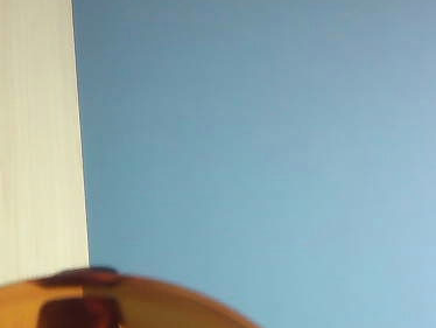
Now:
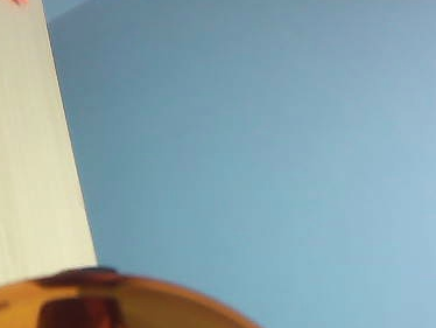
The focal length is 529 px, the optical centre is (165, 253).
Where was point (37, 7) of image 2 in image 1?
out of view
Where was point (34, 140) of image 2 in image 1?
[43, 87]
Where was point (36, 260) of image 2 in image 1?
[28, 210]
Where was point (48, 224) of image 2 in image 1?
[45, 176]
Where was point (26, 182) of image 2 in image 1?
[29, 129]
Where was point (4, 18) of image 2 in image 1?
out of view
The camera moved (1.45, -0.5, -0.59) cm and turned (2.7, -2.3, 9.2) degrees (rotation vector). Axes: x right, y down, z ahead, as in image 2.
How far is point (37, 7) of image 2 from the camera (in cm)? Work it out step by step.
Same point in image 1: out of view, so can't triangulate
Estimated depth ≈ 89.8 cm
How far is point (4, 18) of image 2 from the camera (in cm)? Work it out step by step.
Same point in image 1: out of view, so can't triangulate
Estimated depth ≈ 76.1 cm
